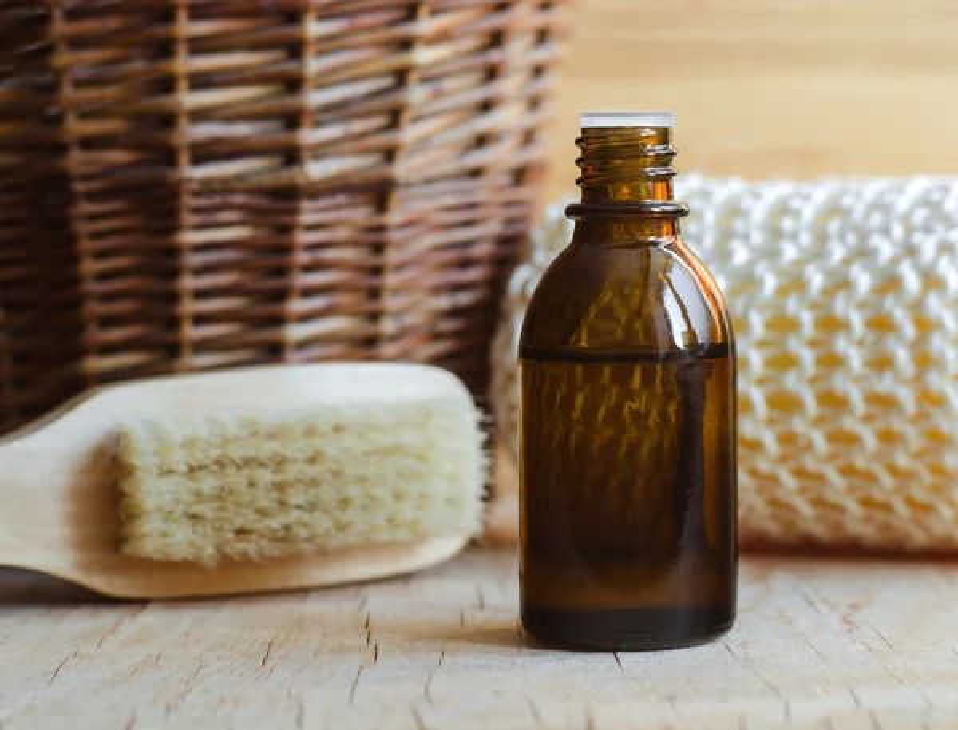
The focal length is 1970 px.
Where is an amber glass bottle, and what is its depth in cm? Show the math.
Location: (629, 416)
Opposite edges: (625, 119), (629, 646)
Apparent span = √((629 − 625)² + (646 − 119)²) = 527 px
Real span ≈ 9.1 cm
Depth = focal length × real span ÷ apparent span = 1970 × 9.1 ÷ 527 = 34.0 cm
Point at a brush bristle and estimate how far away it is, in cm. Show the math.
Location: (300, 481)
Opposite edges: (122, 497), (486, 462)
Apparent span = √((486 − 122)² + (497 − 462)²) = 366 px
Real span ≈ 7.1 cm
Depth = focal length × real span ÷ apparent span = 1970 × 7.1 ÷ 366 = 38.2 cm
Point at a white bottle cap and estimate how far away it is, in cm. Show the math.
Location: (626, 119)
Opposite edges: (580, 120), (674, 119)
Apparent span = √((674 − 580)² + (120 − 119)²) = 94 px
Real span ≈ 1.6 cm
Depth = focal length × real span ÷ apparent span = 1970 × 1.6 ÷ 94 = 33.5 cm
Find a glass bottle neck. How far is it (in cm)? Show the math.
Location: (628, 184)
Opposite edges: (617, 128), (637, 240)
Apparent span = √((637 − 617)² + (240 − 128)²) = 114 px
Real span ≈ 2.0 cm
Depth = focal length × real span ÷ apparent span = 1970 × 2.0 ÷ 114 = 34.6 cm
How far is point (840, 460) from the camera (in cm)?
40.2
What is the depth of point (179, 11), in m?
0.387
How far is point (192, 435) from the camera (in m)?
0.378
